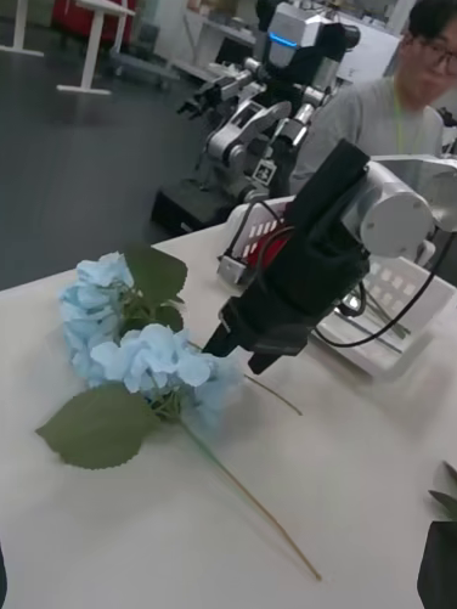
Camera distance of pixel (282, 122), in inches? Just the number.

89.9

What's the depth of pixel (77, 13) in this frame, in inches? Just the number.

192.8

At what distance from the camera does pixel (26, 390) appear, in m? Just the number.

0.483

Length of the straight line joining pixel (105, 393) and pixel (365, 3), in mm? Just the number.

5333

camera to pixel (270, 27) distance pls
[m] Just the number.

2.201

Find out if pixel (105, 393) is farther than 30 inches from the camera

No

